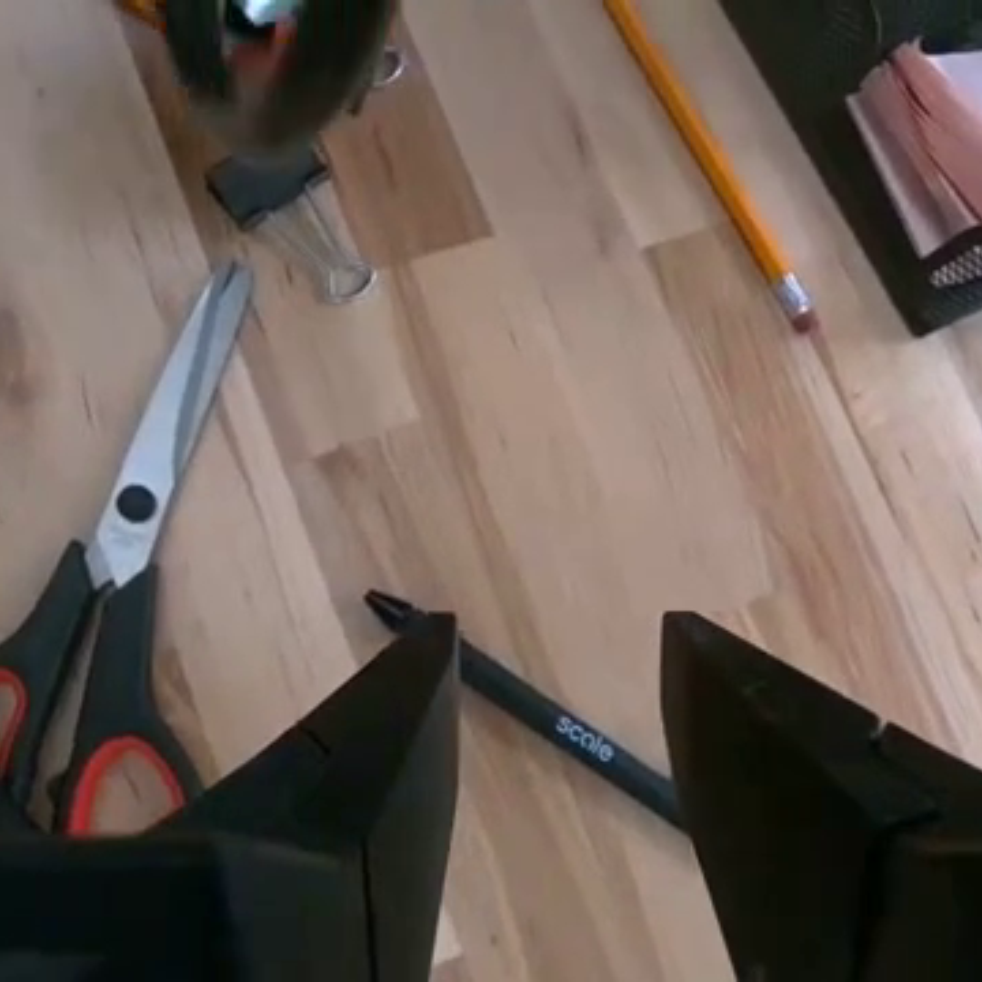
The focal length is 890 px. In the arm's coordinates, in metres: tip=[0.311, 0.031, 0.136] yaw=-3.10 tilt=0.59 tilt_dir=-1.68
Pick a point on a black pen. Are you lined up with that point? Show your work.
Black pen: at (541, 713)
Going straight down, the gripper lands at: (475, 672)
Offset right in the image ≈ 0.019 m
Offset up in the image ≈ -0.011 m
Image right, in the arm's axes = (cos(yaw), sin(yaw)) = (cos(-3.10), sin(-3.10)) = (-0.999, -0.042)
Image up, in the arm's axes = (-sin(yaw), cos(yaw)) = (0.042, -0.999)
Move = offset right × image right + offset up × image up = 0.019 × (-0.999, -0.042) + (-0.011) × (0.042, -0.999) = (-0.019, 0.010) m
New position = tip + move = (0.311, 0.031) + (-0.019, 0.010) = (0.292, 0.041) m
Length of the move = √((-0.019)² + 0.010²) = 0.021 m
Lined up (within 0.02 m)? 0.021 ≥ 0.02, so no
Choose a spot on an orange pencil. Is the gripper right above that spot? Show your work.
Orange pencil: at (718, 167)
Going straight down, the gripper lands at: (475, 672)
Offset right in the image ≈ 0.080 m
Offset up in the image ≈ 0.168 m
Image right, in the arm's axes = (cos(yaw), sin(yaw)) = (cos(-3.10), sin(-3.10)) = (-0.999, -0.042)
Image up, in the arm's axes = (-sin(yaw), cos(yaw)) = (0.042, -0.999)
Move = offset right × image right + offset up × image up = 0.080 × (-0.999, -0.042) + 0.168 × (0.042, -0.999) = (-0.073, -0.171) m
New position = tip + move = (0.311, 0.031) + (-0.073, -0.171) = (0.238, -0.140) m
Length of the move = √((-0.073)² + (-0.171)²) = 0.186 m
Lined up (within 0.02 m)? 0.186 ≥ 0.02, so no
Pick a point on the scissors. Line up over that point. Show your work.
Scissors: at (105, 574)
Going straight down, the gripper lands at: (475, 672)
Offset right in the image ≈ -0.103 m
Offset up in the image ≈ 0.025 m
Image right, in the arm's axes = (cos(yaw), sin(yaw)) = (cos(-3.10), sin(-3.10)) = (-0.999, -0.042)
Image up, in the arm's axes = (-sin(yaw), cos(yaw)) = (0.042, -0.999)
Move = offset right × image right + offset up × image up = -0.103 × (-0.999, -0.042) + 0.025 × (0.042, -0.999) = (0.104, -0.021) m
New position = tip + move = (0.311, 0.031) + (0.104, -0.021) = (0.415, 0.010) m
Length of the move = √(0.104² + (-0.021)²) = 0.106 m
Lined up to begin with (within 0.02 m)? 0.106 ≥ 0.02, so no
